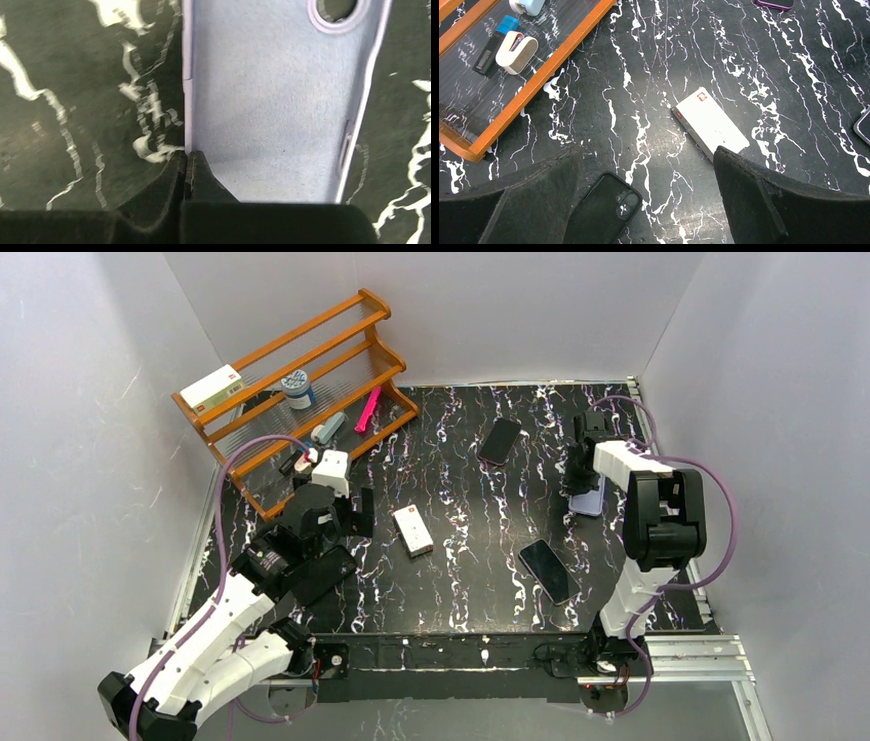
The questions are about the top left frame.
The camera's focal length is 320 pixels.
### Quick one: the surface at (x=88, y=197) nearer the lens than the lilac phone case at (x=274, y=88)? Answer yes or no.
No

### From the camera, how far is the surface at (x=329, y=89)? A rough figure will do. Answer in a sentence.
From where the picture was taken, the surface at (x=329, y=89) is about 15 cm away.

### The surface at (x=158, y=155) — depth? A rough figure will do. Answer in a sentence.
In camera coordinates, the surface at (x=158, y=155) has a depth of 16 cm.

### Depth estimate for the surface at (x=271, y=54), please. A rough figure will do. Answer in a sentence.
The camera is separated from the surface at (x=271, y=54) by 14 cm.

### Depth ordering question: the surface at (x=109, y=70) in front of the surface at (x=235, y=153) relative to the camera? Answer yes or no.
Yes

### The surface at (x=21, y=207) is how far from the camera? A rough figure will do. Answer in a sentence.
From where the picture was taken, the surface at (x=21, y=207) is about 17 cm away.

